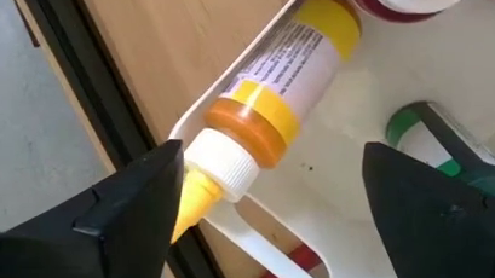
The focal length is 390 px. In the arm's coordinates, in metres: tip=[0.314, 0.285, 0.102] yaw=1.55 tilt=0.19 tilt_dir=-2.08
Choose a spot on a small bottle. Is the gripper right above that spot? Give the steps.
Small bottle: pixel (258, 111)
Spot straight below the gripper: (279, 120)
Offset right in the picture ≈ -0.007 m
Offset up in the picture ≈ 0.003 m
Picture right, in the arm's axes = (cos(yaw), sin(yaw)) = (cos(1.55), sin(1.55)) = (0.021, 1.000)
Picture up, in the arm's axes = (-sin(yaw), cos(yaw)) = (-1.000, 0.021)
Move = offset right × picture right + offset up × picture up = -0.007 × (0.021, 1.000) + 0.003 × (-1.000, 0.021) = (-0.003, -0.007) m
Target = tip + move = (0.314, 0.285) + (-0.003, -0.007) = (0.311, 0.278) m
Length of the move = √((-0.003)² + (-0.007)²) = 0.008 m
Lined up (within 0.02 m)? 0.008 < 0.02, so yes
